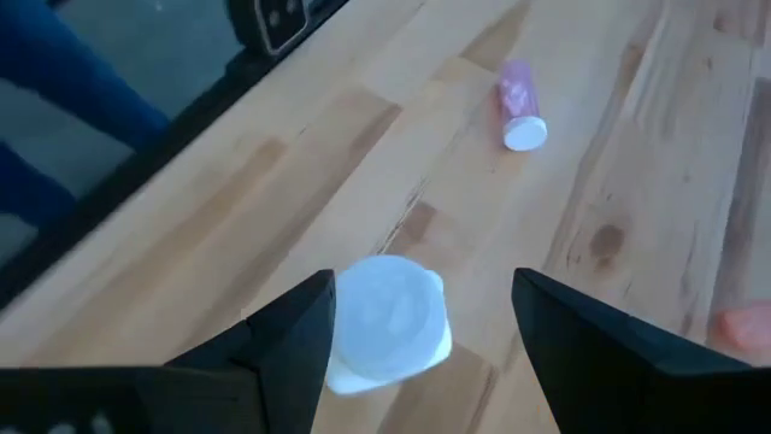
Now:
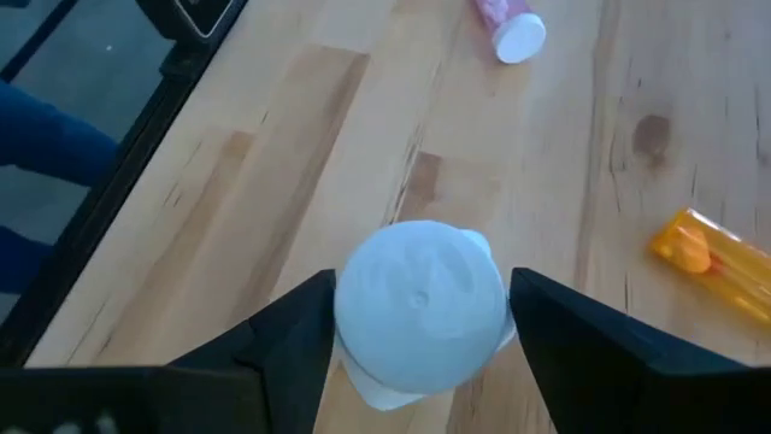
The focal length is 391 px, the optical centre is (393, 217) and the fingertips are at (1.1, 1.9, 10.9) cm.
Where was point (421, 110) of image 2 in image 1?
[430, 166]
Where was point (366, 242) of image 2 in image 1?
[354, 265]
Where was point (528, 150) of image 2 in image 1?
[506, 224]
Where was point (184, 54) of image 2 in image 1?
[251, 59]
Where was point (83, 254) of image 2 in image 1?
[106, 208]
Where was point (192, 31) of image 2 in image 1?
[263, 45]
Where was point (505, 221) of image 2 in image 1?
[472, 276]
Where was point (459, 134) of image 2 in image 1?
[456, 195]
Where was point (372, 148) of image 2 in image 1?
[382, 186]
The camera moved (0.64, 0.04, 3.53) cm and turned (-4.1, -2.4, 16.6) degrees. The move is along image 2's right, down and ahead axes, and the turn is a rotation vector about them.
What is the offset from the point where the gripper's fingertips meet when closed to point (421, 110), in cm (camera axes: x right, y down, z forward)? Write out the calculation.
In image 1: (430, 166)
Lens distortion: small
Corrected for the turn = (430, 166) rotated by (4.1, 2.4, -16.6) degrees = (426, 126)
Disparity in y = 126 - 110 = 16 px
Pixels from centre = 126 - 217 = -91 px
Depth = (focal length * move down - pixels from centre * move ahead) / disparity = (391 * 0.04 - (-91) * 3.53) / 16 = (15.64 - (-321.23)) / 16 = 336.87 / 16 = 21.1 cm
Right of the camera = (x - centre x) * depth / focal length = (421 - 393) * 21.1 / 391 = 1.5 cm
Down from the camera = (y - centre y) * depth / focal length = (110 - 217) * 21.1 / 391 = -5.8 cm
Offset = (right, down, depth) - fingertips = (1.5, -5.8, 21.1) - (1.1, 1.9, 10.9) = (0.4, -7.7, 10.2) cm
Is that point where the fingertips would close? no
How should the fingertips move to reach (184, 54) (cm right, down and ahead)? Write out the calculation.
In image 1: (251, 59)
Lens distortion: small
Corrected for the turn = (251, 59) rotated by (4.1, 2.4, -16.6) degrees = (222, 75)
Disparity in x = 222 - 184 = 38 px
Pixels from centre = 222 - 393 = -171 px
Depth = (focal length * move right - pixels from centre * move ahead) / disparity = (391 * 0.64 - (-171) * 3.53) / 38 = (250.24 - (-603.63)) / 38 = 853.87 / 38 = 22.5 cm
Right of the camera ≈ -12.2 cm
Down from the camera ≈ -9.5 cm
Offset = (right, down, depth) - fingertips = (-12.2, -9.5, 22.5) - (1.1, 1.9, 10.9) = (-13.3, -11.4, 11.6) cm
Is that point where the fingertips would close? no
